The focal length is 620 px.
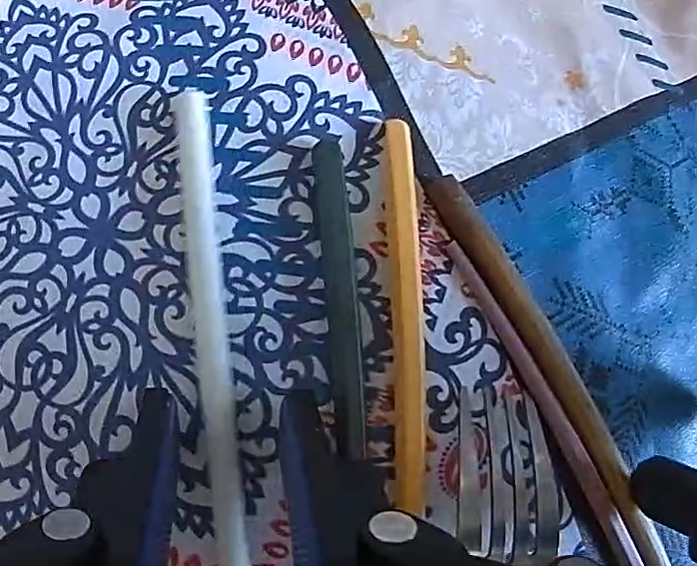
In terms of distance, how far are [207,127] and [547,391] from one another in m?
0.103

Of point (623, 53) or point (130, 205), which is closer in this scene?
point (130, 205)

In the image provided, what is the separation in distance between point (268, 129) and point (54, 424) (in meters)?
0.084

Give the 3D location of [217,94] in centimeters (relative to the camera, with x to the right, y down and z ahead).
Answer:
(-3.1, -4.6, 14.1)

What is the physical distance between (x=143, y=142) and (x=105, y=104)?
1.4 centimetres

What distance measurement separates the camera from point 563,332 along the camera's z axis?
0.490 feet

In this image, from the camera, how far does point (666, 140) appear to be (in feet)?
0.567

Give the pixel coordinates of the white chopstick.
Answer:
(209, 263)

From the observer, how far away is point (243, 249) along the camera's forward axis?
0.444 feet

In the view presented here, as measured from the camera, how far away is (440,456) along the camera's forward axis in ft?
0.444

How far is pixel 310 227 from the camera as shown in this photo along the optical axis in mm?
140

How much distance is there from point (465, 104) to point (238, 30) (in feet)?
0.205

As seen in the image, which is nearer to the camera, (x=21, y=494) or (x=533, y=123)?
(x=21, y=494)

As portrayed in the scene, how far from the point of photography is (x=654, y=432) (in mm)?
150

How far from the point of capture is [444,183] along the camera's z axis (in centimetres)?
14.9

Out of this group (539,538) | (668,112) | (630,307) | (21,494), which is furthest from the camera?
(668,112)

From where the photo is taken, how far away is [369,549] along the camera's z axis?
7.6 cm

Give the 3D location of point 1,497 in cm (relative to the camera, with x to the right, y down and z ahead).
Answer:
(-7.2, 4.8, 11.1)
